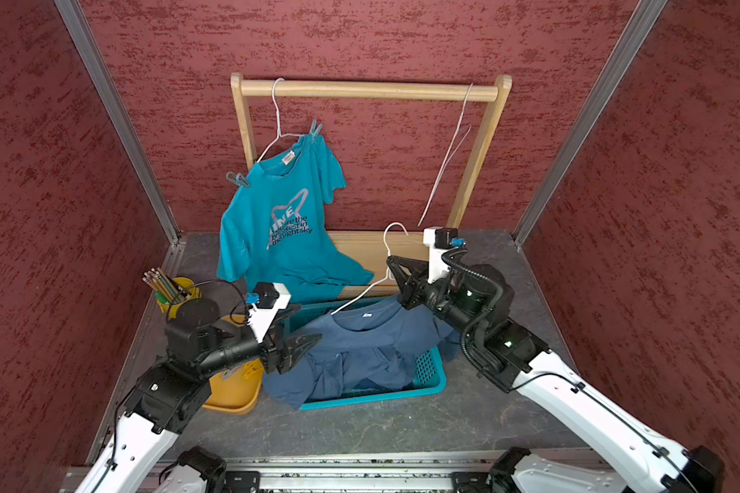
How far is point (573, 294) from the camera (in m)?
0.997
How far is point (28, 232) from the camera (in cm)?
66.9
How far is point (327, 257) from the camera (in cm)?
114.2
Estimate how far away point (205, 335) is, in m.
0.485
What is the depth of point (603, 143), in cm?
90.0
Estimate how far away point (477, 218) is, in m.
1.215
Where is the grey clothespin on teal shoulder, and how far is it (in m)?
(239, 179), 0.711 m
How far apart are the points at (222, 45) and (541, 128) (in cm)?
83.1
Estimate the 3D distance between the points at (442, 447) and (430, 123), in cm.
79.6
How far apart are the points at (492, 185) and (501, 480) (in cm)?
80.5
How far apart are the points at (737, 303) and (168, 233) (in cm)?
139.1
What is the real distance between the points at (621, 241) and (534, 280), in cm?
34.9
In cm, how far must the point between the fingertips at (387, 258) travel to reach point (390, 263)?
1.4
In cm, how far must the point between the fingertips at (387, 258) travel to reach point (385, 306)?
10.3
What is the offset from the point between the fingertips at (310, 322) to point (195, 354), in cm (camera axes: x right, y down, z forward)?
-14.8, 2.2, -14.5
